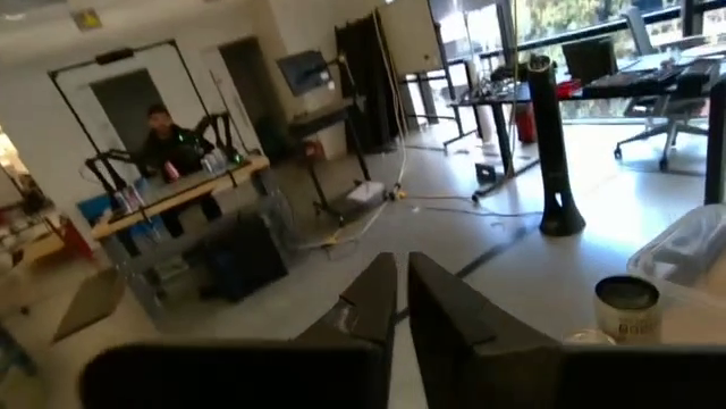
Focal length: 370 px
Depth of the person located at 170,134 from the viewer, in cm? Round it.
Close to 275 centimeters.
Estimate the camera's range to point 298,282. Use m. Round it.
Approximately 2.79 meters.
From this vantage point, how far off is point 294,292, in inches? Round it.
Approximately 105 inches.
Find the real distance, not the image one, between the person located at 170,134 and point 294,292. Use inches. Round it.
Approximately 59 inches.
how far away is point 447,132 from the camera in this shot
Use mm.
4927 millimeters.
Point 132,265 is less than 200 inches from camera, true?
yes
